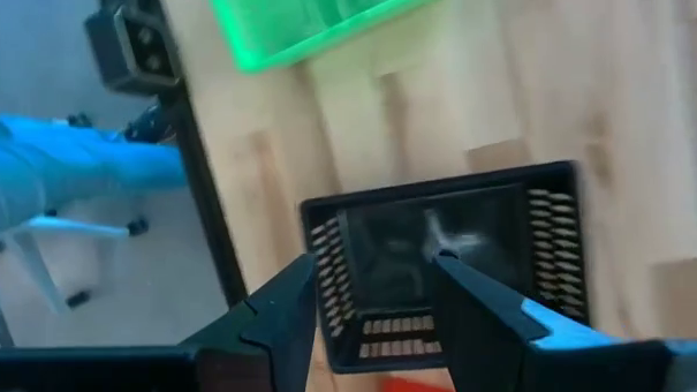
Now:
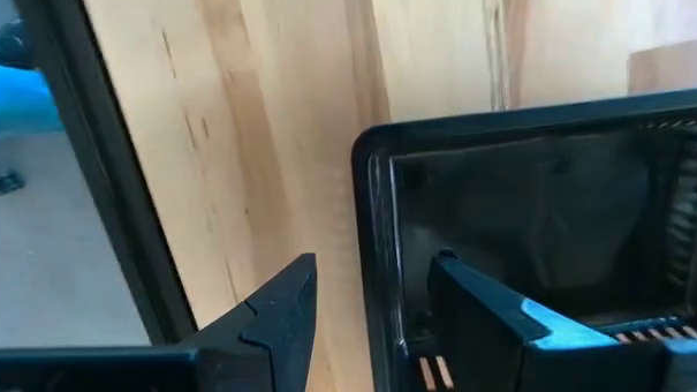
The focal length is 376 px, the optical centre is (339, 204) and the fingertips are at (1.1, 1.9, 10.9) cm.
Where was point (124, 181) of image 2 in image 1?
[219, 228]
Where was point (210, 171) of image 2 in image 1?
[256, 219]
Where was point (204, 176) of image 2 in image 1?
[253, 222]
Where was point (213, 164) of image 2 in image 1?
[257, 216]
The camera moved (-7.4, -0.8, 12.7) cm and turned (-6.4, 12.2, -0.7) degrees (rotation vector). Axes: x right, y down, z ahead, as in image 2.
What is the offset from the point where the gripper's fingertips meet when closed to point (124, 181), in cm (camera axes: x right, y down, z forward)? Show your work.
Same point in image 1: (219, 228)
Lens distortion: small
Without the rotation = (219, 228) rotated by (6.4, -12.2, 0.7) degrees = (123, 184)
Parallax in y = 184 - 181 = 3 px, too small to triangulate
Depth by eye ~ 14.0 cm
Right of the camera = (x - centre x) * depth / focal length = (124 - 339) * 14.0 / 376 = -8.0 cm
Down from the camera = (y - centre y) * depth / focal length = (181 - 204) * 14.0 / 376 = -0.9 cm
Offset = (right, down, depth) - fingertips = (-8.0, -0.9, 14.0) - (1.1, 1.9, 10.9) = (-9.1, -2.8, 3.1) cm
Would the fingertips close on that exact spot? no
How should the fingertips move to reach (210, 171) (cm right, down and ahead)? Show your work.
Same point in image 1: (256, 219)
Lens distortion: small
Without the rotation = (256, 219) rotated by (6.4, -12.2, 0.7) degrees = (166, 175)
Parallax in x = 166 - 210 = -44 px
Pixels from centre = 166 - 339 = -173 px
Depth = (focal length * move right - pixels from centre * move ahead) / parallax = (376 * (-7.4) - (-173) * 12.7) / (-44) = (-2782.4 - (-2197.1)) / (-44) = -585.3 / (-44) = 13.3 cm
Right of the camera = (x - centre x) * depth / focal length = (210 - 339) * 13.3 / 376 = -4.6 cm
Down from the camera = (y - centre y) * depth / focal length = (171 - 204) * 13.3 / 376 = -1.2 cm
Offset = (right, down, depth) - fingertips = (-4.6, -1.2, 13.3) - (1.1, 1.9, 10.9) = (-5.7, -3.1, 2.4) cm
Would the fingertips close on that exact spot? no
